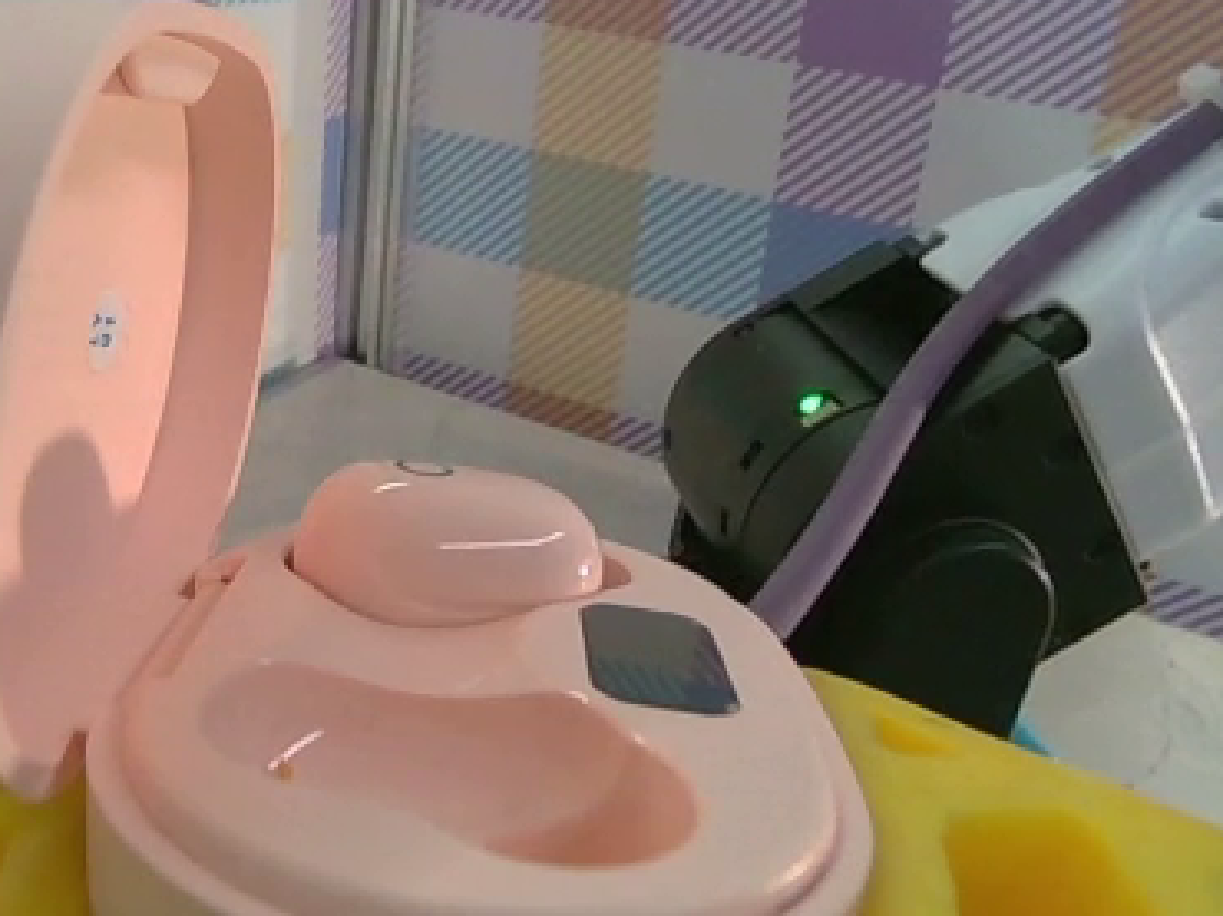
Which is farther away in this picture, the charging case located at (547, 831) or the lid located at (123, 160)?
the lid
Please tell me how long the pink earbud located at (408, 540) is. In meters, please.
approximately 0.020m
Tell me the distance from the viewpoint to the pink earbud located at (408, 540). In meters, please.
approximately 0.083m
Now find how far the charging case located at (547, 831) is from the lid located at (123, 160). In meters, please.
approximately 0.049m
